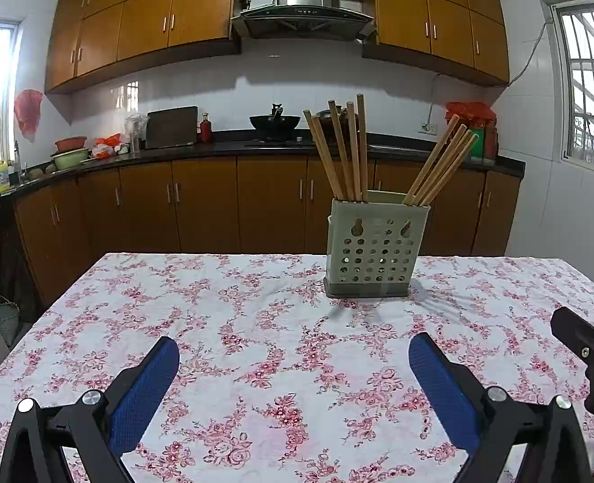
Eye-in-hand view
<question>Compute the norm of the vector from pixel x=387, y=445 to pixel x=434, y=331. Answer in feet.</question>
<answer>0.6</answer>
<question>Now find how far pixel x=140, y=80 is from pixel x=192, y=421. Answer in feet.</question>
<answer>7.9</answer>
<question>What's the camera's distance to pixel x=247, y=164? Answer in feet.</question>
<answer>4.8</answer>
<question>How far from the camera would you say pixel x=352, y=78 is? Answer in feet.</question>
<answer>5.8</answer>
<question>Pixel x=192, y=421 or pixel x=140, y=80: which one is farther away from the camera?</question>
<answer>pixel x=140, y=80</answer>
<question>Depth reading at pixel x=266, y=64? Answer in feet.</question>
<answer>5.7</answer>
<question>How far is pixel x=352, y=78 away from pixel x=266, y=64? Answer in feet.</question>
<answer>2.1</answer>
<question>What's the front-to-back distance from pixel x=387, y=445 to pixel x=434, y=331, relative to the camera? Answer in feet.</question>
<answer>0.5</answer>
